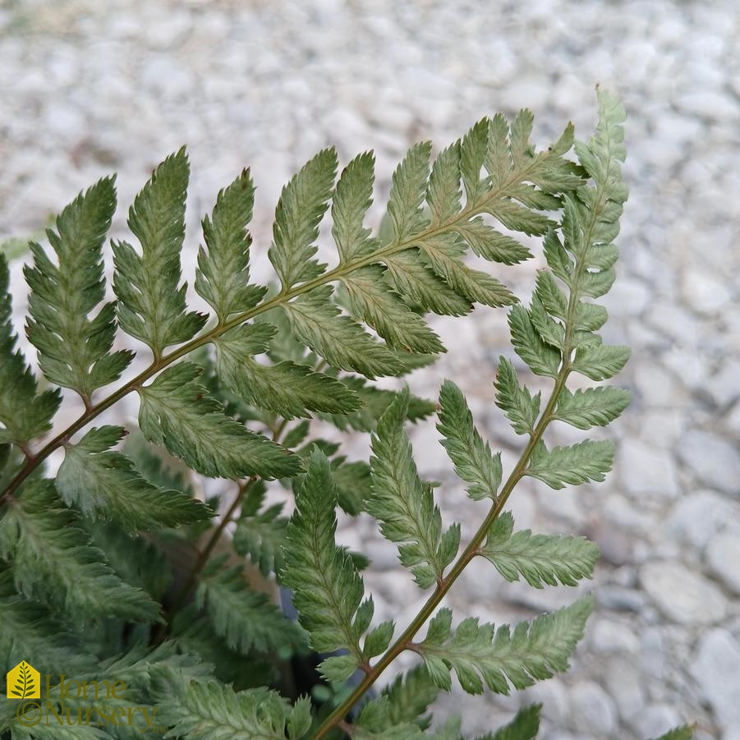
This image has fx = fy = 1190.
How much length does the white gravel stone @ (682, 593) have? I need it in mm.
32
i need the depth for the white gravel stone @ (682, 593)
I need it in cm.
40.2
